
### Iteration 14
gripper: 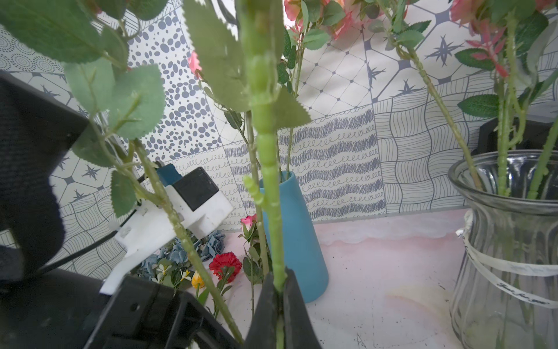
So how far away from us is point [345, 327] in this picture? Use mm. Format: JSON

{"answer_mm": 300}


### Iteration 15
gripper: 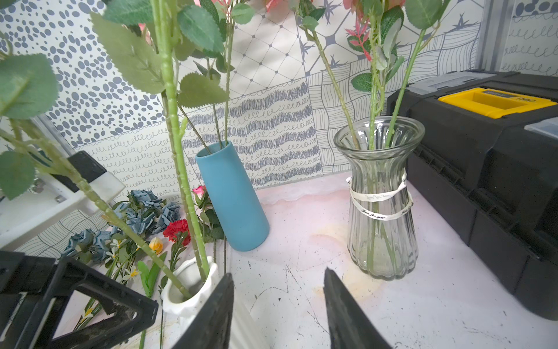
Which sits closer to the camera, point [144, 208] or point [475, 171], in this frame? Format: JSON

{"answer": "point [475, 171]"}

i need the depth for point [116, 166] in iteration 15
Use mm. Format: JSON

{"answer_mm": 675}

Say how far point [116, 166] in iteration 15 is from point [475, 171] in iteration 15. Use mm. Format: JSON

{"answer_mm": 916}

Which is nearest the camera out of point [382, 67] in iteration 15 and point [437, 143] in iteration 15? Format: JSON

{"answer": "point [382, 67] in iteration 15"}

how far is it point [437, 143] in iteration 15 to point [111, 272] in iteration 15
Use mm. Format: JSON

{"answer_mm": 718}

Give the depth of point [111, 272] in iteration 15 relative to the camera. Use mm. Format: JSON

{"answer_mm": 454}

